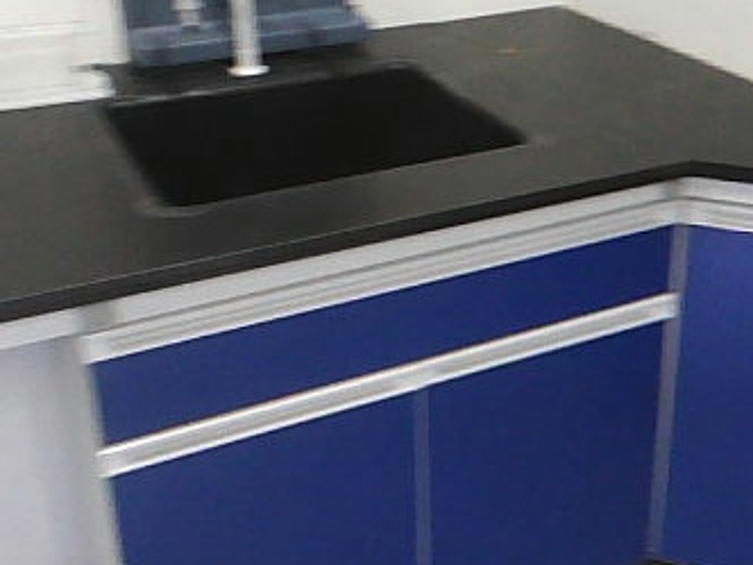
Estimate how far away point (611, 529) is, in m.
1.679
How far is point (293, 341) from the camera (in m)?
1.288
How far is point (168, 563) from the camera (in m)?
1.337
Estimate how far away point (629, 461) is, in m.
1.636
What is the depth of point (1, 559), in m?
1.635
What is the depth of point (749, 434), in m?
1.592
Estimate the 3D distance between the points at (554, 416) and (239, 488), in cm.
44.4
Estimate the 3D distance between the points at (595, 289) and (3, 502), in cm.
90.0
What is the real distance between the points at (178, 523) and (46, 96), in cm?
68.2
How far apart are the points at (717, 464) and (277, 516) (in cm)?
66.3
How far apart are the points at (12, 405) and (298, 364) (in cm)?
50.7
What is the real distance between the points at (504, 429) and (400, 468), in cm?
15.5
